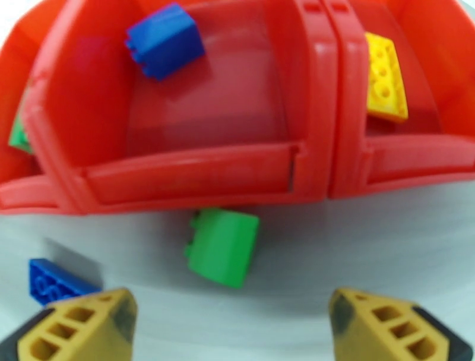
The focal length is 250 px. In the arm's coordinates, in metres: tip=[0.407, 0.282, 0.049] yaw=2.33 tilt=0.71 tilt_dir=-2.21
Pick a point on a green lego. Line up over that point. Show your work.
Green lego: at (219, 250)
Going straight down, the gripper lands at: (250, 287)
Gap right in the image ≈ -0.010 m
Gap up in the image ≈ 0.022 m
Image right, in the arm's axes = (cos(yaw), sin(yaw)) = (cos(2.33), sin(2.33)) = (-0.688, 0.725)
Image up, in the arm's axes = (-sin(yaw), cos(yaw)) = (-0.725, -0.688)
Move = gap right · image right + gap up · image up = -0.010 · (-0.688, 0.725) + 0.022 · (-0.725, -0.688) = (-0.009, -0.022) m
Target = tip + move = (0.407, 0.282) + (-0.009, -0.022) = (0.398, 0.260) m
Distance to move = √((-0.009)² + (-0.022)²) = 0.024 m
Already lined up (within 0.02 m)? 0.024 ≥ 0.02, so no
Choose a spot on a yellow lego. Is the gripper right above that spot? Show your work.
Yellow lego: at (386, 93)
Going straight down, the gripper lands at: (250, 287)
Gap right in the image ≈ 0.088 m
Gap up in the image ≈ 0.107 m
Image right, in the arm's axes = (cos(yaw), sin(yaw)) = (cos(2.33), sin(2.33)) = (-0.688, 0.725)
Image up, in the arm's axes = (-sin(yaw), cos(yaw)) = (-0.725, -0.688)
Move = gap right · image right + gap up · image up = 0.088 · (-0.688, 0.725) + 0.107 · (-0.725, -0.688) = (-0.138, -0.010) m
Target = tip + move = (0.407, 0.282) + (-0.138, -0.010) = (0.269, 0.272) m
Distance to move = √((-0.138)² + (-0.010)²) = 0.138 m
Lined up (within 0.02 m)? 0.138 ≥ 0.02, so no
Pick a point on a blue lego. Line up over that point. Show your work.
Blue lego: at (164, 41)
Going straight down, the gripper lands at: (250, 287)
Gap right in the image ≈ -0.045 m
Gap up in the image ≈ 0.136 m
Image right, in the arm's axes = (cos(yaw), sin(yaw)) = (cos(2.33), sin(2.33)) = (-0.688, 0.725)
Image up, in the arm's axes = (-sin(yaw), cos(yaw)) = (-0.725, -0.688)
Move = gap right · image right + gap up · image up = -0.045 · (-0.688, 0.725) + 0.136 · (-0.725, -0.688) = (-0.068, -0.126) m
Target = tip + move = (0.407, 0.282) + (-0.068, -0.126) = (0.339, 0.156) m
Distance to move = √((-0.068)² + (-0.126)²) = 0.143 m
Already lined up (within 0.02 m)? 0.143 ≥ 0.02, so no
